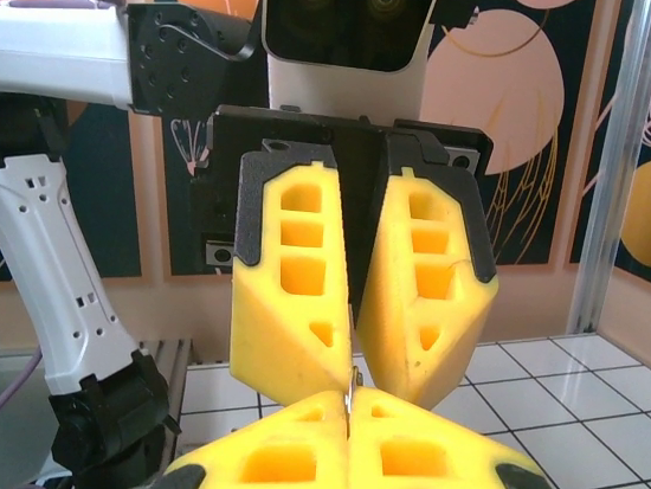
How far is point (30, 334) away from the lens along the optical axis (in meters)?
0.70

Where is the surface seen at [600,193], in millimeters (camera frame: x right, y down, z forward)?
(486, -90, 808)

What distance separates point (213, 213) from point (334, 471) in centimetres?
11.1

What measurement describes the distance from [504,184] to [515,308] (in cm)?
23.9

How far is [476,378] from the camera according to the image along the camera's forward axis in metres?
0.68

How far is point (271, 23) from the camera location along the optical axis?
0.459 ft

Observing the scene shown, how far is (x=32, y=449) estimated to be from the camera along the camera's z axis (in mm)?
524

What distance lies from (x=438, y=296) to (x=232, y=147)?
0.251 feet

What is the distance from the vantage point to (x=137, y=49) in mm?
252

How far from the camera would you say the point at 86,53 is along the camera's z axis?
278 millimetres

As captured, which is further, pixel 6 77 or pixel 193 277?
pixel 193 277

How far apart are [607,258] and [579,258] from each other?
46mm

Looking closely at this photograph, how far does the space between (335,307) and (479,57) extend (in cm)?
72.1

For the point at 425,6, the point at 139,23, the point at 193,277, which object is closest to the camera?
the point at 425,6

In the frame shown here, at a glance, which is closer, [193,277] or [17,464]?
[17,464]

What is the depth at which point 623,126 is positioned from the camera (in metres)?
0.77

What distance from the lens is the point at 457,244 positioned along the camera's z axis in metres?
0.12

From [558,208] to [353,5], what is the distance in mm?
797

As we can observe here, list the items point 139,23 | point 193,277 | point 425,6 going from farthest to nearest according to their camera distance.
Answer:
point 193,277, point 139,23, point 425,6

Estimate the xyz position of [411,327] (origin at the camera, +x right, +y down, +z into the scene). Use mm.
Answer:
(19, 18, 101)

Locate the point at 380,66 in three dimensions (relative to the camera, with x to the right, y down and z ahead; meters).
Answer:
(0.017, -0.056, 0.146)

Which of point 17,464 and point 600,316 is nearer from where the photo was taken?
point 17,464

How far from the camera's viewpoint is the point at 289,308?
0.10 m
